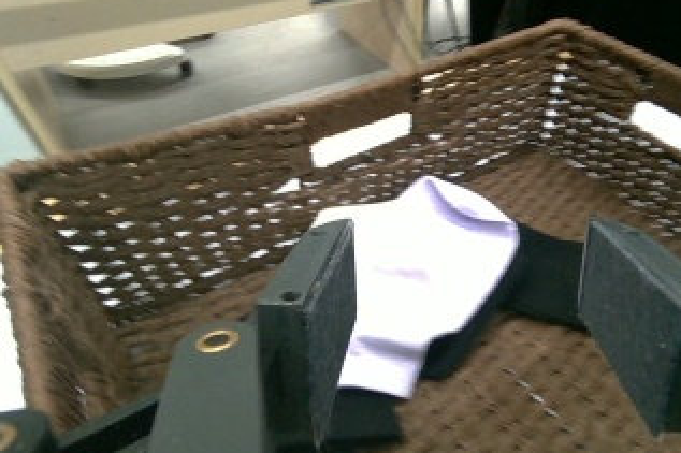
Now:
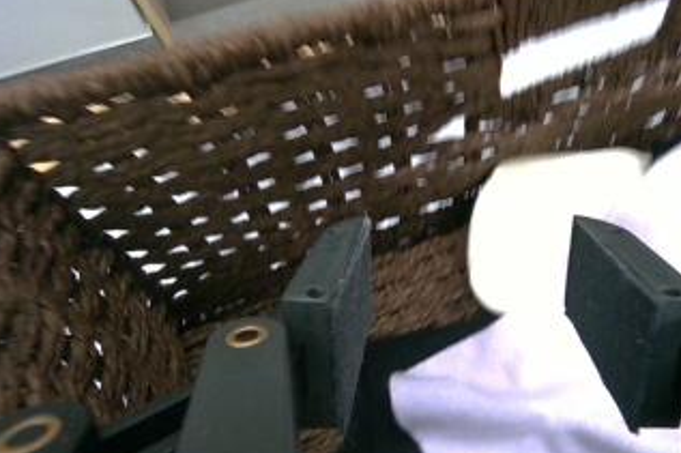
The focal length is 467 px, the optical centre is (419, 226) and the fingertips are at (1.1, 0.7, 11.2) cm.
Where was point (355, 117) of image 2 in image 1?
[229, 178]
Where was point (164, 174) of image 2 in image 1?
[115, 209]
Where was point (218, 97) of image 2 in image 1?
[150, 165]
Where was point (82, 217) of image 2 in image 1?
[62, 236]
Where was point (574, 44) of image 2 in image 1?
[354, 138]
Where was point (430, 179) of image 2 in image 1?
[280, 217]
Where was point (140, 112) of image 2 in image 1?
[109, 172]
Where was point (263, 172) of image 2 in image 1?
[175, 210]
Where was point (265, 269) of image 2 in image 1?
[173, 283]
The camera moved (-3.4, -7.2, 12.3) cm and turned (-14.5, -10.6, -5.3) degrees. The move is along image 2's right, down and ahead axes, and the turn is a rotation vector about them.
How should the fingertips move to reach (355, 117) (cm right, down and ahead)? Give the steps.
Same point in image 1: (229, 178)
Lens distortion: small
Corrected for the turn = (229, 178) rotated by (14.5, 10.6, 5.3) degrees = (326, 45)
Parallax in y = 45 - 117 = -72 px
Pixels from centre = 45 - 226 = -181 px
Depth = (focal length · move down - pixels from centre · move ahead) / parallax = (467 · (-7.2) - (-181) · 12.3) / (-72) = (-3362.4 - (-2226.3)) / (-72) = -1136.1 / (-72) = 15.8 cm
Right of the camera = (x - centre x) · depth / focal length = (355 - 419) · 15.8 / 467 = -2.2 cm
Down from the camera = (y - centre y) · depth / focal length = (117 - 226) · 15.8 / 467 = -3.7 cm
Offset = (right, down, depth) - fingertips = (-2.2, -3.7, 15.8) - (1.1, 0.7, 11.2) = (-3.3, -4.4, 4.6) cm
If I closed now, would that point be between the fingertips? no
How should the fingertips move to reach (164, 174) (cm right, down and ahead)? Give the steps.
Same point in image 1: (115, 209)
Lens distortion: small
Corrected for the turn = (115, 209) rotated by (14.5, 10.6, 5.3) degrees = (223, 71)
Parallax in y = 71 - 174 = -103 px
Pixels from centre = 71 - 226 = -155 px
Depth = (focal length · move down - pixels from centre · move ahead) / parallax = (467 · (-7.2) - (-155) · 12.3) / (-103) = (-3362.4 - (-1906.5)) / (-103) = -1455.9 / (-103) = 14.1 cm
Right of the camera = (x - centre x) · depth / focal length = (164 - 419) · 14.1 / 467 = -7.7 cm
Down from the camera = (y - centre y) · depth / focal length = (174 - 226) · 14.1 / 467 = -1.6 cm
Offset = (right, down, depth) - fingertips = (-7.7, -1.6, 14.1) - (1.1, 0.7, 11.2) = (-8.8, -2.3, 2.9) cm
If I closed now, would that point be between the fingertips? no
